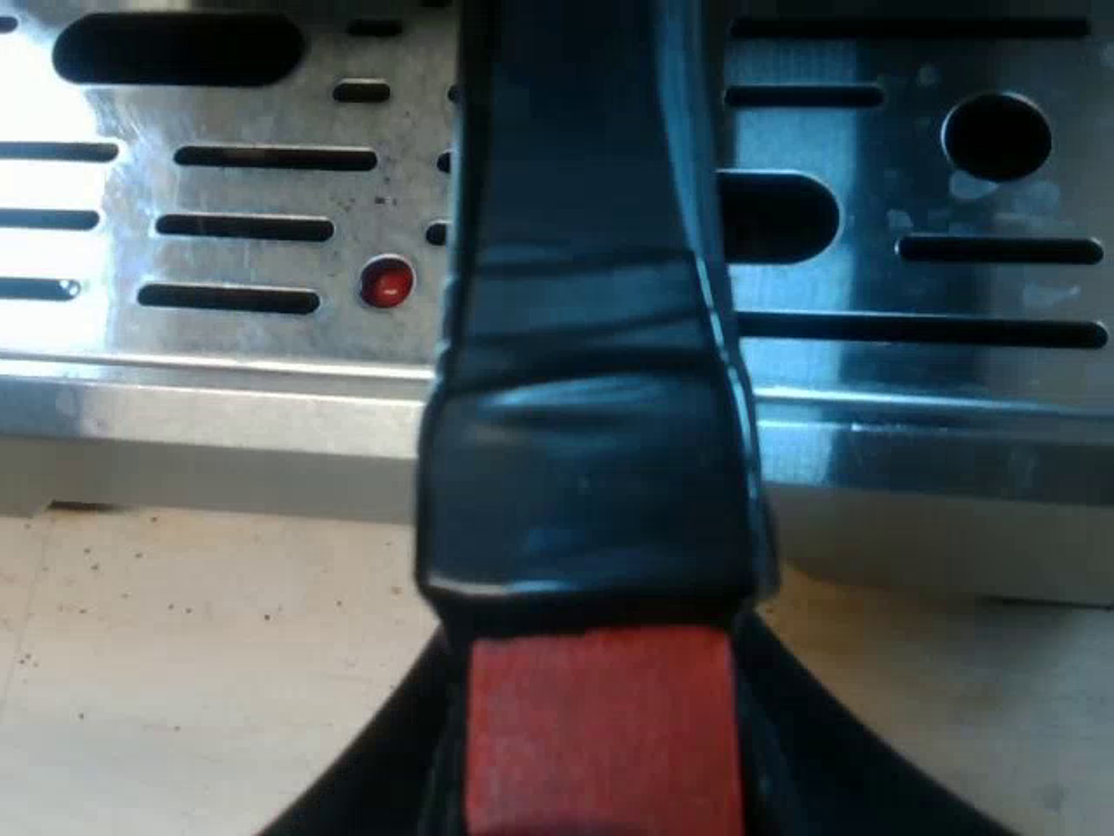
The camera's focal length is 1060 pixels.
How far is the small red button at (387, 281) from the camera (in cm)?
20.8
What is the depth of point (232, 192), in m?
0.214
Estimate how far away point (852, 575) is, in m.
0.214
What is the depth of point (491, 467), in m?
0.086
